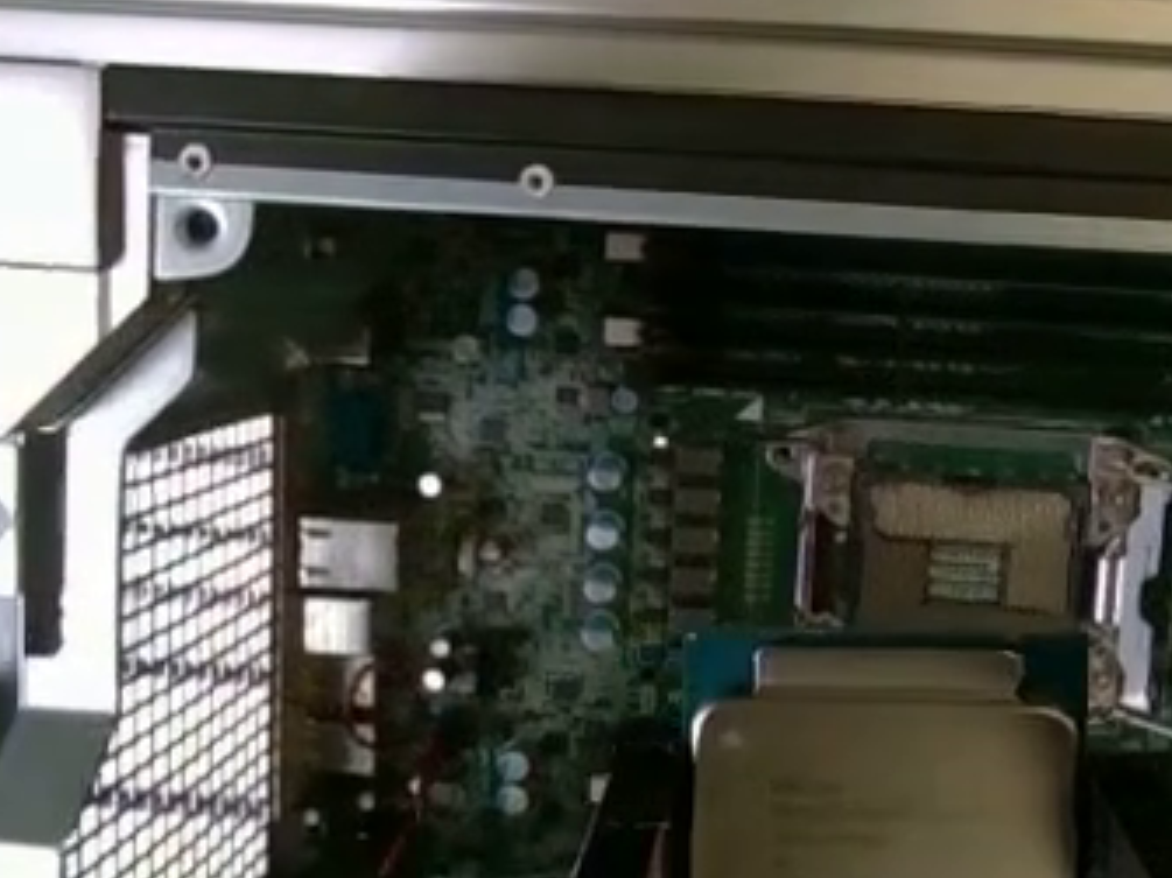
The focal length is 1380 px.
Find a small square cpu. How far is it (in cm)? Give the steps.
Position in the image: (886, 785)
Edge pixels: (691, 843), (1076, 856)
Apparent size = sqrt((1076 - 691)**2 + (856 - 843)**2) = 385 px
Physical size ~ 3.9 cm
Distance = focal length * physical size / apparent size = 1380 * 3.9 / 385 = 14.0 cm
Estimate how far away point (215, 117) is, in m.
0.197
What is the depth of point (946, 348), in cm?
34.4
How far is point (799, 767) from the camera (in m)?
0.139
